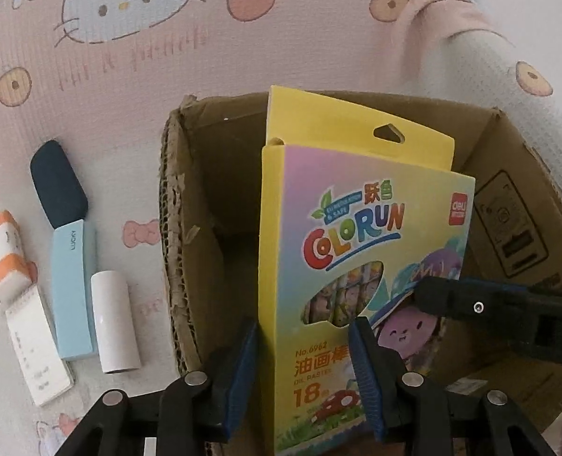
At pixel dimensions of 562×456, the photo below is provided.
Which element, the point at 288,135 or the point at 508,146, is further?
the point at 508,146

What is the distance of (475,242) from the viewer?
0.26 meters

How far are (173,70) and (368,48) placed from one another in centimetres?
29.9

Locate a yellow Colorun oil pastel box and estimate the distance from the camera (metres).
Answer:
(352, 239), 0.108 metres

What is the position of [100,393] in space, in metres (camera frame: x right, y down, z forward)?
(-0.200, 0.170, 0.228)

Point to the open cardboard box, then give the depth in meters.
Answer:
(531, 230), 0.195 meters

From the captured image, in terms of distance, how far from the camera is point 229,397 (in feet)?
0.23

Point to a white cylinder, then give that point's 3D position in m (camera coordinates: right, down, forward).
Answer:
(115, 321), at (-0.164, 0.087, 0.238)

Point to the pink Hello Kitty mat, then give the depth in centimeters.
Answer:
(126,56), 30.1 centimeters

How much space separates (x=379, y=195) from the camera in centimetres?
11.0

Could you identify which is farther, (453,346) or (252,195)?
(453,346)

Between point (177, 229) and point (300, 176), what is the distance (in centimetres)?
5.9

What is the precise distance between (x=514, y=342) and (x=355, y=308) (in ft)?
0.22

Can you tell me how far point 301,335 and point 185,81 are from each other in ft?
1.26

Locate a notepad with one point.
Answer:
[39,357]

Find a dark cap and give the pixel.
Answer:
[60, 184]

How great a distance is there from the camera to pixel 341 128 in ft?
0.36

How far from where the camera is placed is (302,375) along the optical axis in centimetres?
10.8

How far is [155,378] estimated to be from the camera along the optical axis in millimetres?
247

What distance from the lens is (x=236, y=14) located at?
315mm

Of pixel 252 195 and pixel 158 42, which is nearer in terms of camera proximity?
pixel 252 195

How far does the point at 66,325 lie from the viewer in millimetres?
232

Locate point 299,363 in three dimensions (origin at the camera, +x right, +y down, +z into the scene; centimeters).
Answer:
(0.7, 5.4, 10.7)
